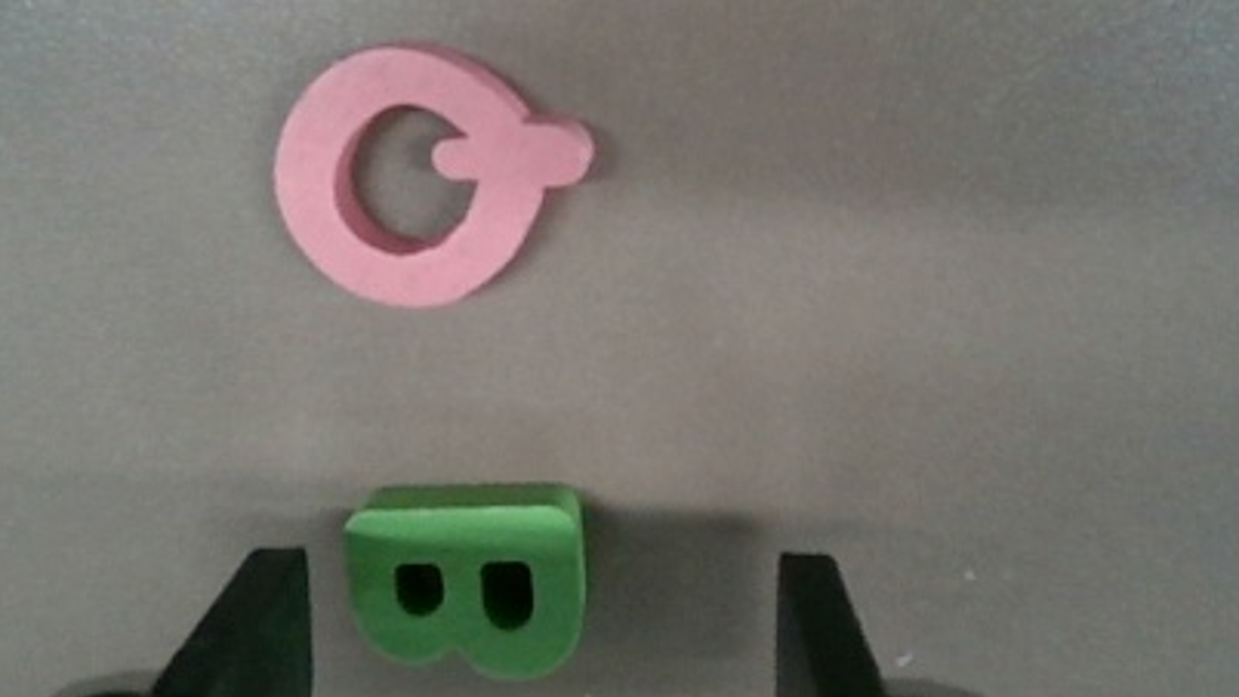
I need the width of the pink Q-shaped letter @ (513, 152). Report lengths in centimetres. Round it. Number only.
3

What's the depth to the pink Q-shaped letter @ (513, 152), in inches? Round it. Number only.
6

